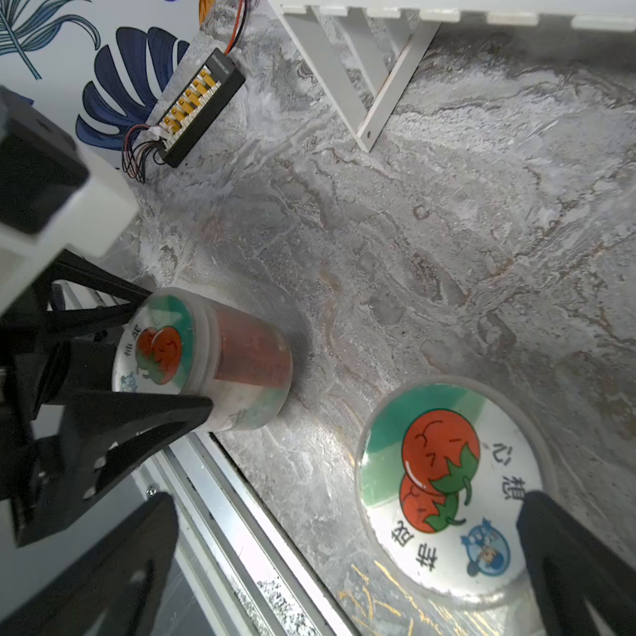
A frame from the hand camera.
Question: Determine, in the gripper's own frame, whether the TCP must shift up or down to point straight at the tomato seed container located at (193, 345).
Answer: down

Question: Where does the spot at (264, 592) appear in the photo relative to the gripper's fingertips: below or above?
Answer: below

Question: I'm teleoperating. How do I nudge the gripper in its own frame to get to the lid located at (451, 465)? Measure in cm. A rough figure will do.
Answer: 4 cm right, 3 cm down and 4 cm forward

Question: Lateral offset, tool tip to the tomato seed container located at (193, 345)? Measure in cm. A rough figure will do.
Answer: 9 cm left

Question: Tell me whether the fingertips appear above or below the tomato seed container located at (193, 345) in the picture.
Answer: below

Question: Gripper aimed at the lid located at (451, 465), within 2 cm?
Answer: no

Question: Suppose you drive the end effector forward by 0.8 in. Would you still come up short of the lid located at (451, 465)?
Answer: yes

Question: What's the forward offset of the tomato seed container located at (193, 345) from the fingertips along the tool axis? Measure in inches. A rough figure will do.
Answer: 4 in

